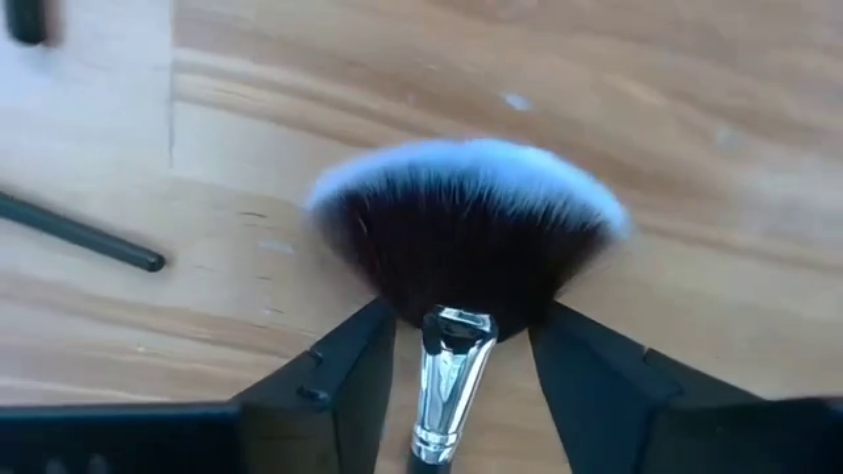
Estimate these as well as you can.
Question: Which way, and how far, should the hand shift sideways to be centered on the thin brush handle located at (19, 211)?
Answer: Left: 9.8 cm

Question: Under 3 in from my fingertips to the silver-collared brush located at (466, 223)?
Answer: Yes

